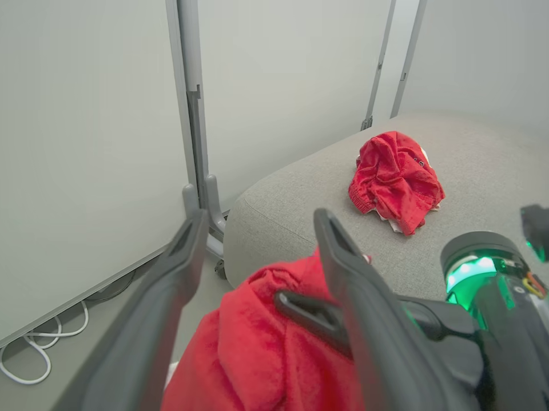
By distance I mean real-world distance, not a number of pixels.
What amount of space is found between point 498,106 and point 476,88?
0.117m

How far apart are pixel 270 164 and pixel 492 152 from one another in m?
0.669

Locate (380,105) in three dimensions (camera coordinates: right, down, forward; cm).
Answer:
(58.3, -54.6, 150.6)

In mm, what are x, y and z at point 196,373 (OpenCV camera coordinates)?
(-33, 72, 119)

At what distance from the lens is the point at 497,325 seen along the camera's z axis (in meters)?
0.114

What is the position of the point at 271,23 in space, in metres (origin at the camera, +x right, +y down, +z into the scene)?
(-0.006, -0.519, 0.769)

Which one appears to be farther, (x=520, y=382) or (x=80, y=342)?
(x=80, y=342)

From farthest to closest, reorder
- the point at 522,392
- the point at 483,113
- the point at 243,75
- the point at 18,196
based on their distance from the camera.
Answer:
1. the point at 483,113
2. the point at 243,75
3. the point at 18,196
4. the point at 522,392

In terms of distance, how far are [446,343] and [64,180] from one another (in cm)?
65.5

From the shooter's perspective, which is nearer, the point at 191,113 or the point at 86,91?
the point at 86,91

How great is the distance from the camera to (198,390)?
116 mm

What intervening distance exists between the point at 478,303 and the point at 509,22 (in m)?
1.368

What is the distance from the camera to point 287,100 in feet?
3.155

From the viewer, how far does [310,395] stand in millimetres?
110

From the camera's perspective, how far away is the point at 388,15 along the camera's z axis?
1.243m

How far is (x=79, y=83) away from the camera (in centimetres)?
48.8

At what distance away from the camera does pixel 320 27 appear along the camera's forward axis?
0.929 meters

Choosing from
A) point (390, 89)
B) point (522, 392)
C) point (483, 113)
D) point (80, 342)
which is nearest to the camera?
point (522, 392)

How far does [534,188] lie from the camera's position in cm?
57.9

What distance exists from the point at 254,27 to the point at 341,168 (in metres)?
0.462

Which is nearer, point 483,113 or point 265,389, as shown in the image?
point 265,389

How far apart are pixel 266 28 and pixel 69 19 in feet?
1.621

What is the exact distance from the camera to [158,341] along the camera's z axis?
6.1 centimetres
